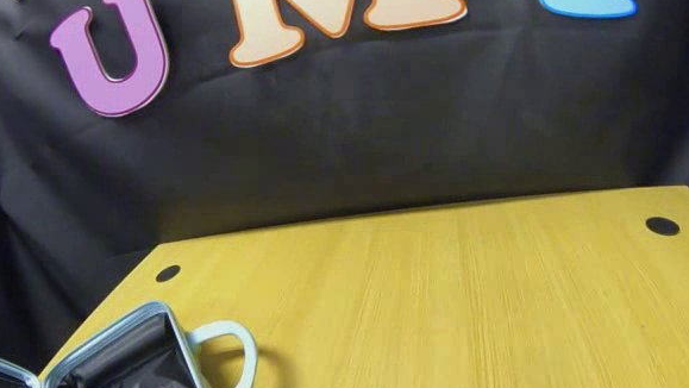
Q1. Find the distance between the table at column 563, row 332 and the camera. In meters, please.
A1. 0.325 meters

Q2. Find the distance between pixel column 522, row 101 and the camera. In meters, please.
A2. 0.554 meters

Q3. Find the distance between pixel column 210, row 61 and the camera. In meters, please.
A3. 0.612 meters

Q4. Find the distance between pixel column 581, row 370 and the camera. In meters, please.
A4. 0.272 meters

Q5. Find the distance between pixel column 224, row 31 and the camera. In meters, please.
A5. 0.587 meters

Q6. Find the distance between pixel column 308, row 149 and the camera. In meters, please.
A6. 0.662 meters

